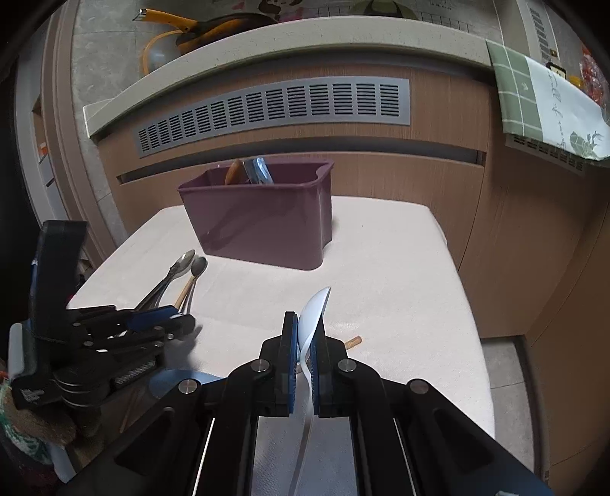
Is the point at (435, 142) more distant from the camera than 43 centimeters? no
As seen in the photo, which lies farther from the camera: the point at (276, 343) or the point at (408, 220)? the point at (408, 220)
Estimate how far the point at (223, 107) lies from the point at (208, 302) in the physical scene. 34.5 centimeters
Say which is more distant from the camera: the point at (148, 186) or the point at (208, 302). the point at (148, 186)
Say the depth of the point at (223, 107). 34.8 centimeters
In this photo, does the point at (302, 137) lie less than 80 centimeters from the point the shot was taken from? yes
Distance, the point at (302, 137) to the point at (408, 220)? 22.4 centimeters
